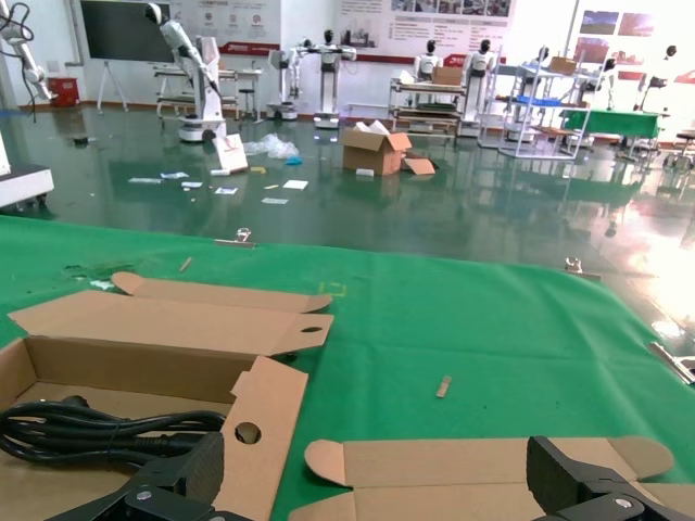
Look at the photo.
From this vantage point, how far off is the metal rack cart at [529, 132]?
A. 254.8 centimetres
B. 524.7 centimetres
B. 524.7 centimetres
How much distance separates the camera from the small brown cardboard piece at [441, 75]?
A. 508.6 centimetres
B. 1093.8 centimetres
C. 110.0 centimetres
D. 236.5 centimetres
A. 508.6 centimetres
